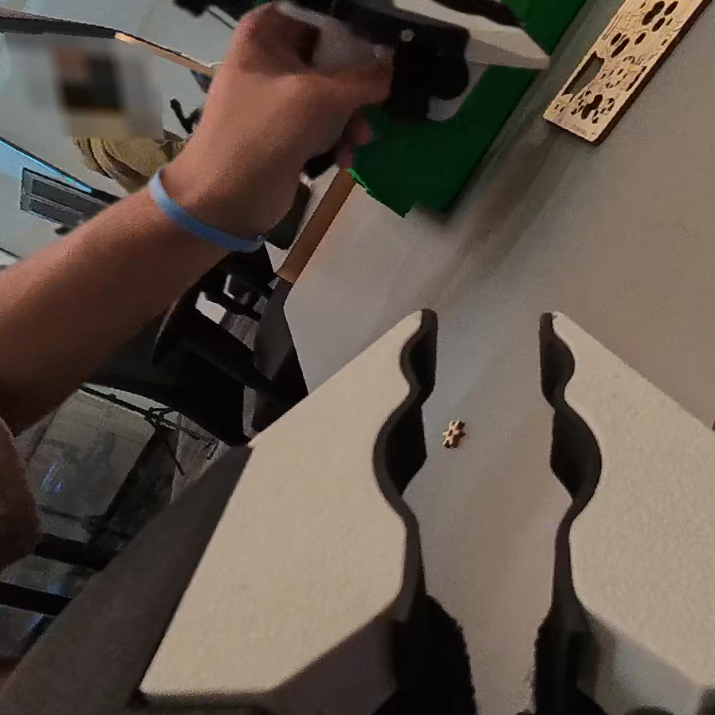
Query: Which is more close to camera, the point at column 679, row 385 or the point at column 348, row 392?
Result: The point at column 348, row 392
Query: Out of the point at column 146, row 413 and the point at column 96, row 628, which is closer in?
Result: The point at column 96, row 628
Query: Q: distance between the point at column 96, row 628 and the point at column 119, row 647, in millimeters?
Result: Around 4 millimetres
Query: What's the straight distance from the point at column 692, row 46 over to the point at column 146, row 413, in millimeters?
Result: Around 4370 millimetres
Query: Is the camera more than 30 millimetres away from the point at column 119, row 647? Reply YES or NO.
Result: YES
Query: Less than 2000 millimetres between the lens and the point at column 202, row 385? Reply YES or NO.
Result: YES
